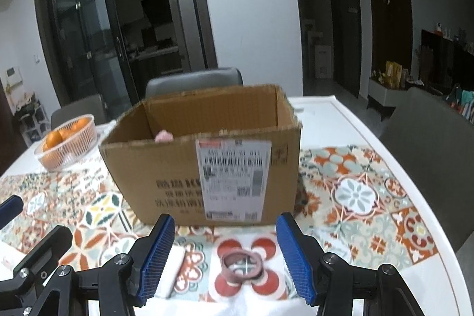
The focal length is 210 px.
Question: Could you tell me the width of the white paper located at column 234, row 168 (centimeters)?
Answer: 7.3

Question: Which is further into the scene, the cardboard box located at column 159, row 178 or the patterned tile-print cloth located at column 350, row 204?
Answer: patterned tile-print cloth

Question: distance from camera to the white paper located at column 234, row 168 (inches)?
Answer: 8.7

